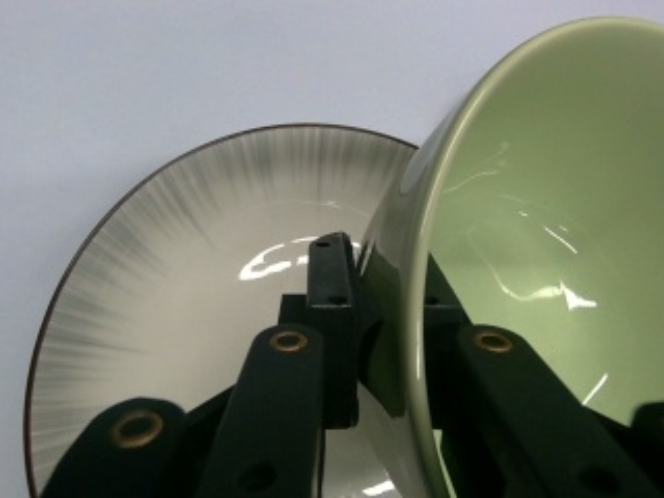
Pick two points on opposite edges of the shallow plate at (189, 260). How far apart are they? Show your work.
Real size: about 14.2 cm
Opposite edges: (27, 462), (321, 126)
Apparent size = sqrt((321 - 27)^2 + (462 - 126)^2) = 446 px
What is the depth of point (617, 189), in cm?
16.0
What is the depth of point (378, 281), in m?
0.089
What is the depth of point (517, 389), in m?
0.061
